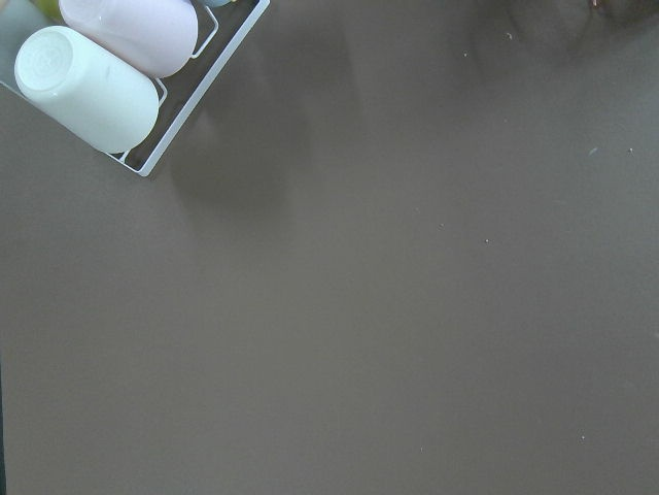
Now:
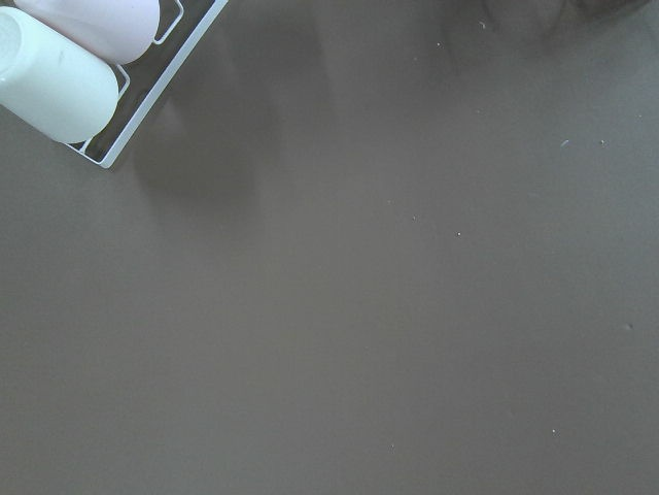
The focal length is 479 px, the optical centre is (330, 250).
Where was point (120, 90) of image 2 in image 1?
[159, 102]
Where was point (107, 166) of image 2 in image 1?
[145, 174]
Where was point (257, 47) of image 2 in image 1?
[289, 60]
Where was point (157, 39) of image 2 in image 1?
[193, 54]
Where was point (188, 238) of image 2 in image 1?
[222, 243]
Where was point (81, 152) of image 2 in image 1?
[121, 161]
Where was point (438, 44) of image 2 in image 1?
[464, 55]
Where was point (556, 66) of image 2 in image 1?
[583, 75]
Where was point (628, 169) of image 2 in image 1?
out of view
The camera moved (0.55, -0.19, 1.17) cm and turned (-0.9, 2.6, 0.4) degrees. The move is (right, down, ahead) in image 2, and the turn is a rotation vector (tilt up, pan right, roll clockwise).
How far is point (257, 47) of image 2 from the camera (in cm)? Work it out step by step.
In image 1: (289, 60)
Lens distortion: small
With the camera's turn undone = (289, 60) rotated by (0.9, -2.6, -0.4) degrees = (265, 51)
Shift in x = 265 - 257 = 8 px, too small to triangulate
Depth ≈ 45.9 cm
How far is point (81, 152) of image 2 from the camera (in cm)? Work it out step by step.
In image 1: (121, 161)
Lens distortion: small
With the camera's turn undone = (121, 161) rotated by (0.9, -2.6, -0.4) degrees = (93, 153)
Shift in x = 93 - 81 = 12 px
Pixels from centre = 93 - 330 = -237 px
Depth = (focal length · move right - pixels from centre · move ahead) / shift = (479 · 0.55 - (-237) · 1.17) / 12 = (263.45 - (-277.29)) / 12 = 540.74 / 12 = 45.1 cm
